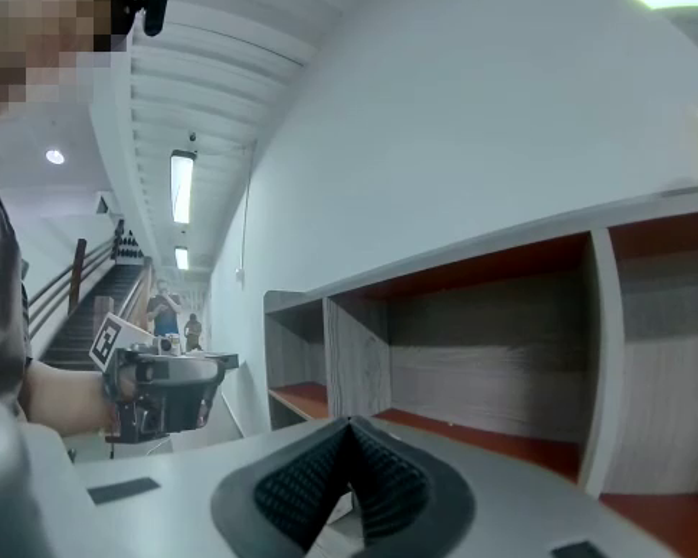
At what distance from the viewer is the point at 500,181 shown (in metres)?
0.27

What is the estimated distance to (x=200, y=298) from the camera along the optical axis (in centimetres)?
481.5

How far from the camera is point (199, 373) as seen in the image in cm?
16.9

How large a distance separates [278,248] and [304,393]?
25.65 inches

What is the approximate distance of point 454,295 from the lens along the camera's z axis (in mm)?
308

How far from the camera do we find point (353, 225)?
0.53 metres

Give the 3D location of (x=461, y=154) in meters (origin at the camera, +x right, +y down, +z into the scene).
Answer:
(0.183, -0.211, 0.321)

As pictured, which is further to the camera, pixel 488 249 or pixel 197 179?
pixel 197 179

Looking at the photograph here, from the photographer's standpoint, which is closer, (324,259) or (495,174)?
(495,174)

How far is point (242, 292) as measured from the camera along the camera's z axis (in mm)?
1470

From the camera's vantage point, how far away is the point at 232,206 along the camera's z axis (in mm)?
2315

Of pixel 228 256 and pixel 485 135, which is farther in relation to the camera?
pixel 228 256

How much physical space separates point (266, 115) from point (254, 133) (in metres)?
0.23

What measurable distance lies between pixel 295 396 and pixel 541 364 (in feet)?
1.56

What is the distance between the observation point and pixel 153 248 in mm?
3141

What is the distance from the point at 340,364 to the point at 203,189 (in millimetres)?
2878

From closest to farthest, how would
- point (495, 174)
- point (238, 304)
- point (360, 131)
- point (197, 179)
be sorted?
point (495, 174) → point (360, 131) → point (238, 304) → point (197, 179)

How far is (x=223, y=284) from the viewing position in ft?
7.58

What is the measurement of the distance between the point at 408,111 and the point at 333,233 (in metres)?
0.35

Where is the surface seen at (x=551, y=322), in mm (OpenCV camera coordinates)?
(238, 43, 197)

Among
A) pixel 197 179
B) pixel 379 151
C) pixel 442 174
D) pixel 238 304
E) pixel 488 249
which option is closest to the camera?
pixel 488 249

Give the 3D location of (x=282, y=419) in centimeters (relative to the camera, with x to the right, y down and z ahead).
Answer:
(-18.7, 38.6, 51.3)

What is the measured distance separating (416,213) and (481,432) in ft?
1.20
